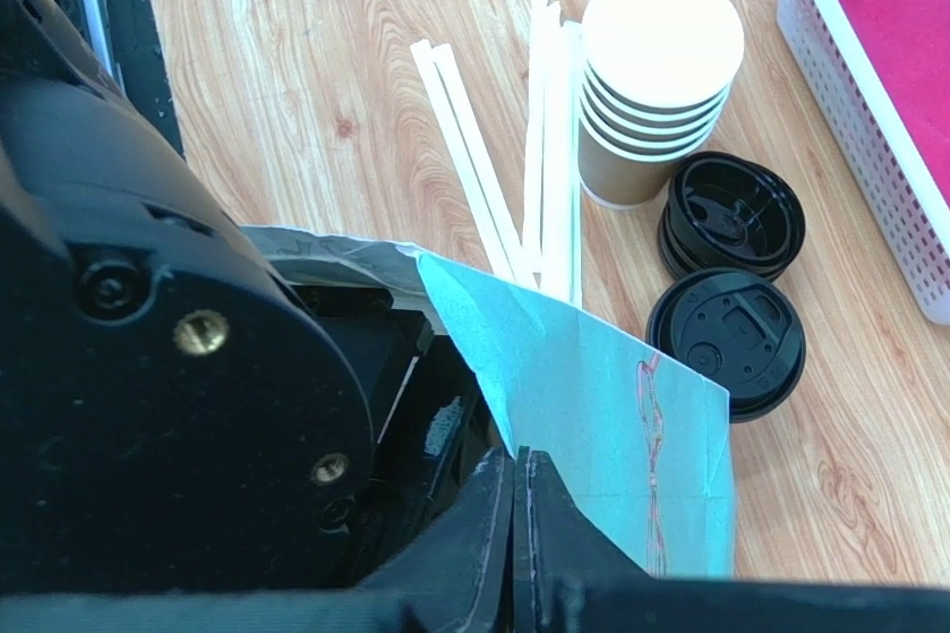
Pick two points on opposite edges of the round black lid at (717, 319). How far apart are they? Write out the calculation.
Real size ≈ 8.7 cm
Opposite edges: (677, 281), (791, 391)
Apparent size = √((791 - 677)² + (391 - 281)²) = 158 px
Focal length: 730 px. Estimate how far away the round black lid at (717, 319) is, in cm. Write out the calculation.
Depth = focal length · real size / apparent size = 730 · 8.7 / 158 = 40.2 cm
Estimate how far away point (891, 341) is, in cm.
51.1
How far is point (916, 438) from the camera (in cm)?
49.4
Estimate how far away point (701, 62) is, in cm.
39.1
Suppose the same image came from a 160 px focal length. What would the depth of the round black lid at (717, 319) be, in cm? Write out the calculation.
Depth = focal length · real size / apparent size = 160 · 8.7 / 158 = 8.8 cm
